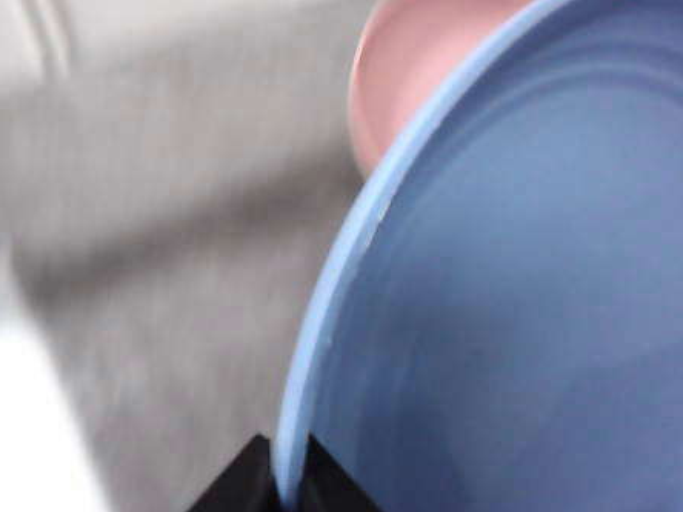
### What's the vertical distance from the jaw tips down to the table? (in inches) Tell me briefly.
The drop is 8.9 in.

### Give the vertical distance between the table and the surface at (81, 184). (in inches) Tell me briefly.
It's 0.0 in up.

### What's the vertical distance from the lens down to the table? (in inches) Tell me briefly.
It's 13.0 in up.

